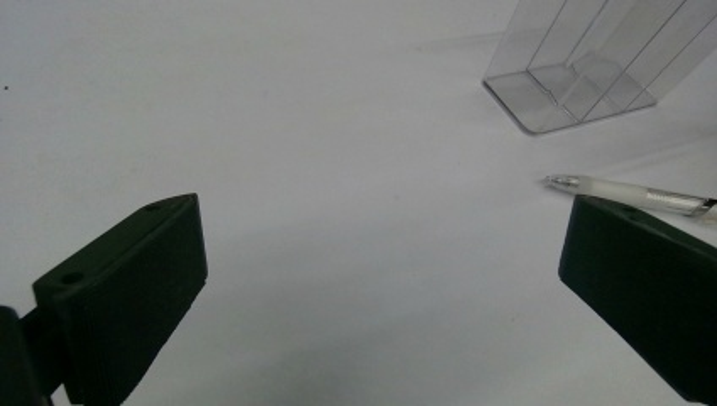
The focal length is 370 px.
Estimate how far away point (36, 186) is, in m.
0.17
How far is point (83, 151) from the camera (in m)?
0.19
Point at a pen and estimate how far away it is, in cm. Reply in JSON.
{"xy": [624, 193], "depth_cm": 20.7}
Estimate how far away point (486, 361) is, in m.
0.15
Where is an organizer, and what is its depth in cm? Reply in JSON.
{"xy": [584, 76], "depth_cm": 20.6}
